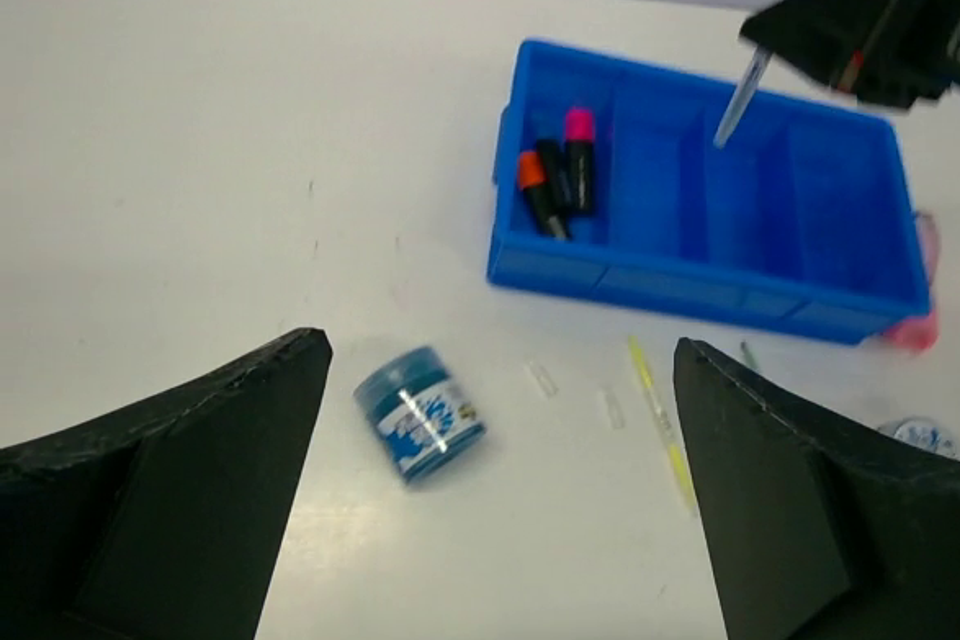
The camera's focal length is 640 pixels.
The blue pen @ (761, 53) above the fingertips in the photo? Yes.
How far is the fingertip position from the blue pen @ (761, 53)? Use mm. It's 295 mm.
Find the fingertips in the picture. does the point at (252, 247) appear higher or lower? The point at (252, 247) is higher in the picture.
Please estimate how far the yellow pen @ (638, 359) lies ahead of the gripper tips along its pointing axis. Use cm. 19.6 cm ahead.
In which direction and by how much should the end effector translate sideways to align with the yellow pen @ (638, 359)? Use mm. Probably 97 mm to the right.
